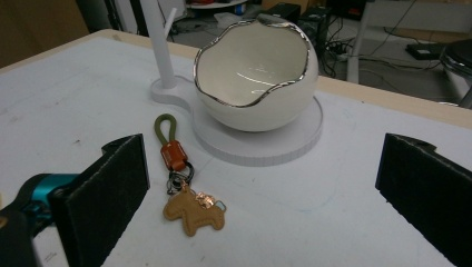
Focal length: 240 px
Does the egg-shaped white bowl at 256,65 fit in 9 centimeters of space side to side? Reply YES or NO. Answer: NO
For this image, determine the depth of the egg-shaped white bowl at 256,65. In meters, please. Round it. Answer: 0.31 meters
